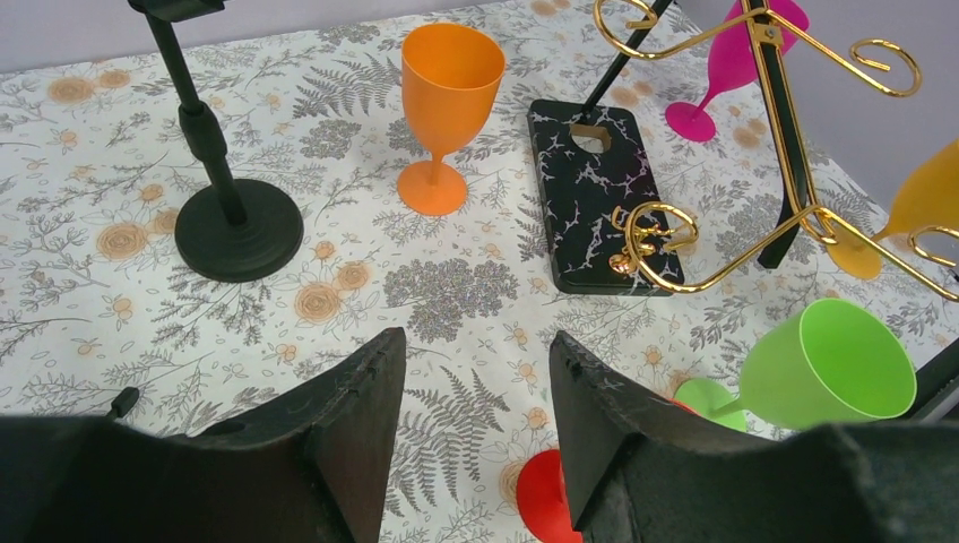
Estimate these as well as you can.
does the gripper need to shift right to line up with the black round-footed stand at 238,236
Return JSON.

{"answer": false}

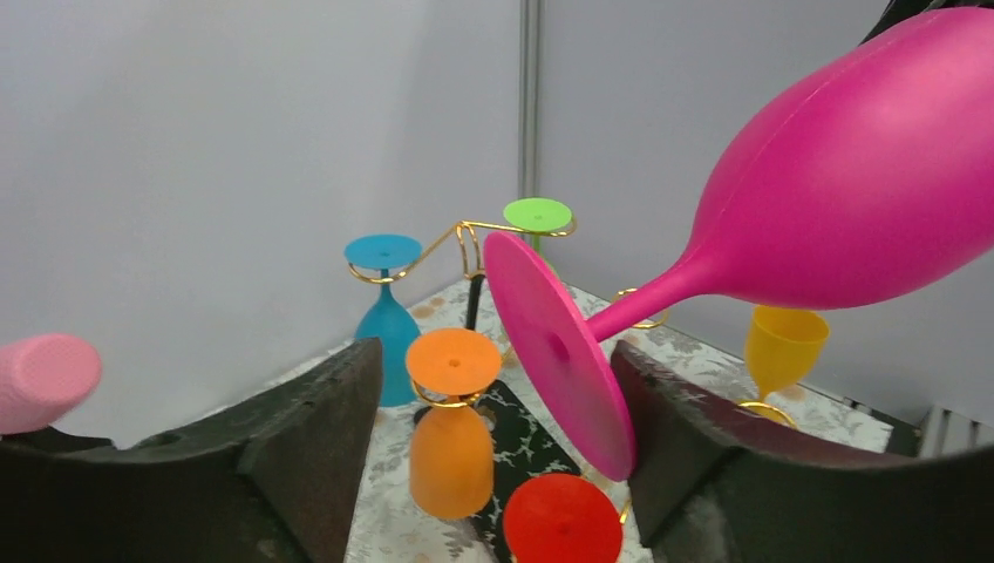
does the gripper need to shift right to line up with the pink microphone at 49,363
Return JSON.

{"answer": false}

